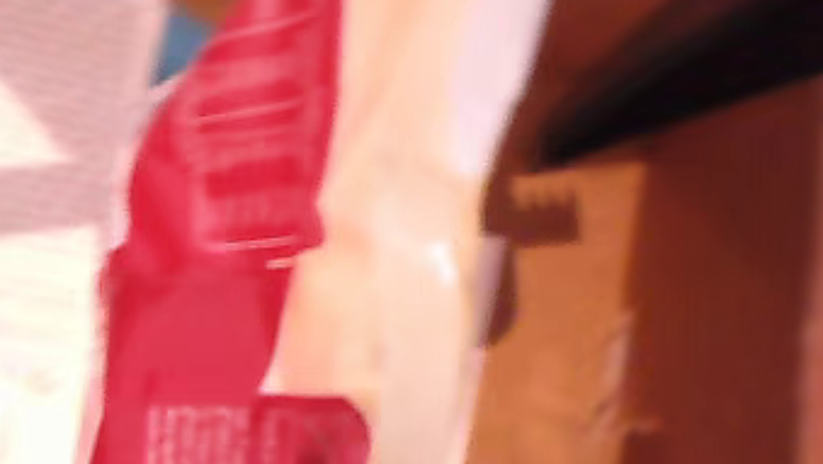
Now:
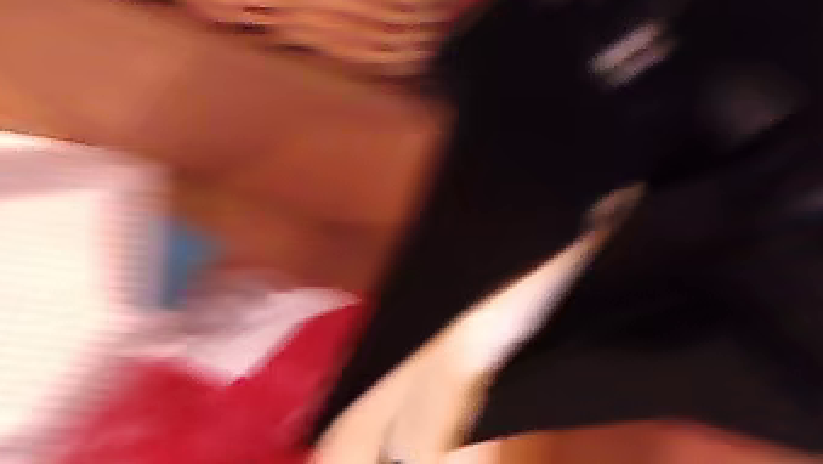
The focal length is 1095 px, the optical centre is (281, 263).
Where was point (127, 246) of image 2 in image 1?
[146, 35]
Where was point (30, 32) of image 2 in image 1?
out of view
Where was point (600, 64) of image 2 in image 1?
out of view
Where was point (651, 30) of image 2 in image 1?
out of view
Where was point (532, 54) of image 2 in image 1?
out of view
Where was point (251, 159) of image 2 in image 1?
out of view
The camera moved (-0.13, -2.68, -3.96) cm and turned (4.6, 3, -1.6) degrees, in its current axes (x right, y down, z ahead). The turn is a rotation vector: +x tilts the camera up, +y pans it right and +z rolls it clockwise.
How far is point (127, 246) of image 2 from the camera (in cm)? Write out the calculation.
Same point in image 1: (146, 35)
Lens distortion: small
Corrected for the turn = (146, 35) rotated by (-4.6, -3, 1.6) degrees = (95, 120)
Disparity in y = 120 − 246 = -126 px
Pixels from centre = 120 − 263 = -143 px
Depth = (focal length × move down − pixels from centre × move ahead) / disparity = (1095 × (-2.68) − (-143) × (-3.96)) / (-126) = (-2934.6 − 566.28) / (-126) = -3500.88 / (-126) = 27.8 cm
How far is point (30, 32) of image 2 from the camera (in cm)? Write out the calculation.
Same point in image 1: out of view, so can't triangulate
Estimated depth ≈ 24.7 cm
